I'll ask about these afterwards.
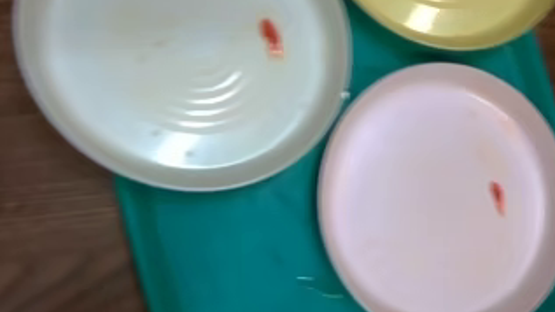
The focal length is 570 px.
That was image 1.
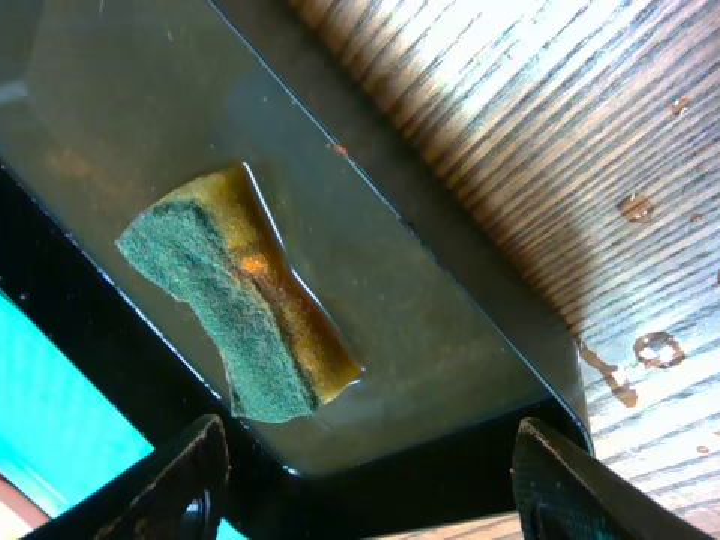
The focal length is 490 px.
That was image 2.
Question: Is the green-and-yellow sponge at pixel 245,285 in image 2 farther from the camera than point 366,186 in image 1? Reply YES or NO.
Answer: NO

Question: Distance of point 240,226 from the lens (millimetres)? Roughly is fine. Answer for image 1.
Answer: about 357 millimeters

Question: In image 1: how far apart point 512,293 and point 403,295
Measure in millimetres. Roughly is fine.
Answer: about 80 millimeters

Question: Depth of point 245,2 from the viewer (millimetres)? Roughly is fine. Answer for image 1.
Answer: about 371 millimeters

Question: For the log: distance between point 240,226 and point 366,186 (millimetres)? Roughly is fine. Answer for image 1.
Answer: about 84 millimeters

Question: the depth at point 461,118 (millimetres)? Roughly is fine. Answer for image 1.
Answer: about 384 millimeters

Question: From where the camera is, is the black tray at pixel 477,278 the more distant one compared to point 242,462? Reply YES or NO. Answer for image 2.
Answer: NO

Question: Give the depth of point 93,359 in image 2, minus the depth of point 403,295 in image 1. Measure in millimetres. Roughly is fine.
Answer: -132 millimeters

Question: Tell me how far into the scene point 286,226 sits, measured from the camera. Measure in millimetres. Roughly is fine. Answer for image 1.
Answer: about 361 millimeters

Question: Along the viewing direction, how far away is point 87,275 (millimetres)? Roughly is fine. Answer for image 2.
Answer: about 243 millimeters

